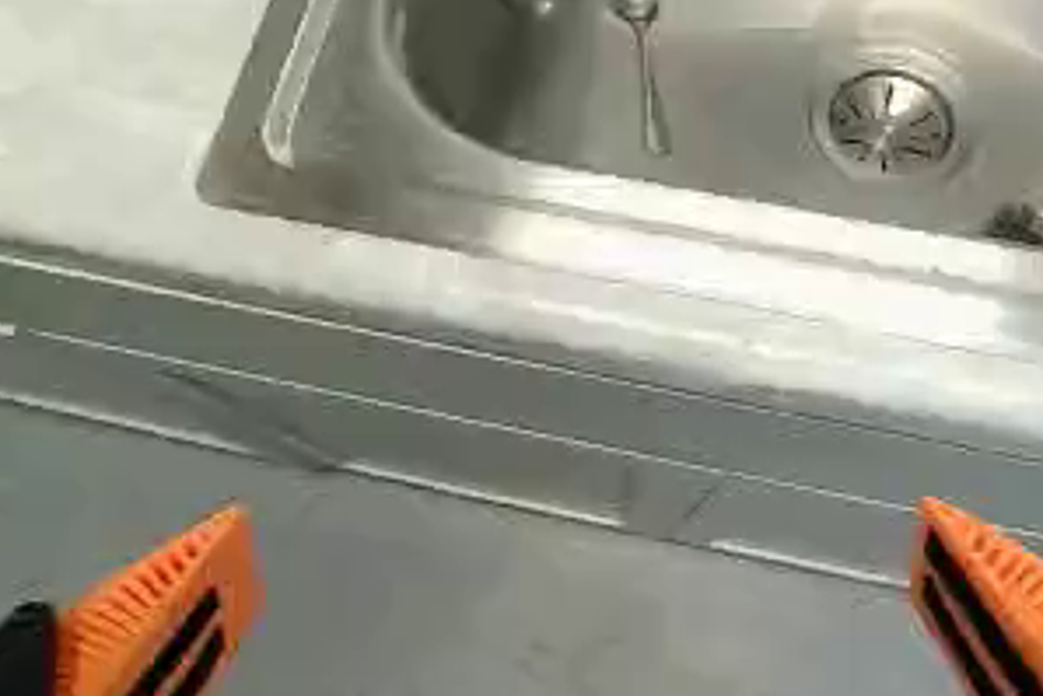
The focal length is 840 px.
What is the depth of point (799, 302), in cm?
30.3
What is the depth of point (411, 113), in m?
0.335
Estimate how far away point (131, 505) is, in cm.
118.8
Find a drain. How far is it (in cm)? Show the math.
Pixel: (883, 124)
Endpoints: (817, 124), (953, 124)
Apparent size = 953 - 817 = 136 px
Real size ~ 9.5 cm
Distance = focal length * real size / apparent size = 840 * 9.5 / 136 = 58.7 cm
